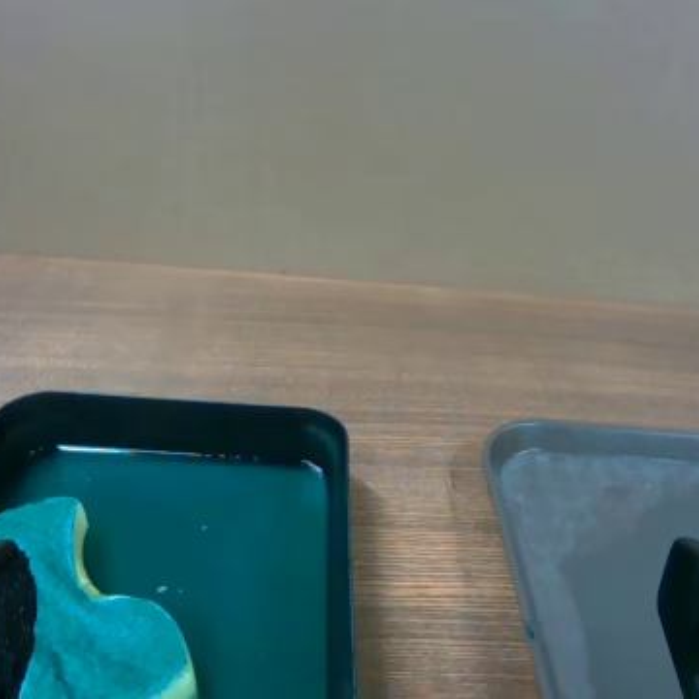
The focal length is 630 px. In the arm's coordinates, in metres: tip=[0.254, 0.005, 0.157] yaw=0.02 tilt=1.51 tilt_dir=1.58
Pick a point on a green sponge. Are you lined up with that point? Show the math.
Green sponge: at (111, 649)
Where the gripper would land if it went straight down: below the image
Gap right in the image ~ -0.072 m
Gap up in the image ~ 0.076 m
Image right, in the arm's axes = (cos(yaw), sin(yaw)) = (cos(0.02), sin(0.02)) = (1.000, 0.020)
Image up, in the arm's axes = (-sin(yaw), cos(yaw)) = (-0.020, 1.000)
Move = gap right * image right + gap up * image up = -0.072 * (1.000, 0.020) + 0.076 * (-0.020, 1.000) = (-0.074, 0.075) m
Target = tip + move = (0.254, 0.005) + (-0.074, 0.075) = (0.180, 0.080) m
Distance to move = sqrt((-0.074)**2 + 0.075**2) = 0.105 m
Lined up (within 0.02 m)? 0.105 >= 0.02, so no
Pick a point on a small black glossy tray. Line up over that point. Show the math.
Small black glossy tray: at (206, 482)
Where the gripper would land if it went straight down: below the image
Gap right in the image ~ -0.063 m
Gap up in the image ~ 0.201 m
Image right, in the arm's axes = (cos(yaw), sin(yaw)) = (cos(0.02), sin(0.02)) = (1.000, 0.020)
Image up, in the arm's axes = (-sin(yaw), cos(yaw)) = (-0.020, 1.000)
Move = gap right * image right + gap up * image up = -0.063 * (1.000, 0.020) + 0.201 * (-0.020, 1.000) = (-0.067, 0.200) m
Target = tip + move = (0.254, 0.005) + (-0.067, 0.200) = (0.187, 0.205) m
Distance to move = sqrt((-0.067)**2 + 0.200**2) = 0.211 m
Lined up before moving (within 0.02 m)? 0.211 >= 0.02, so no
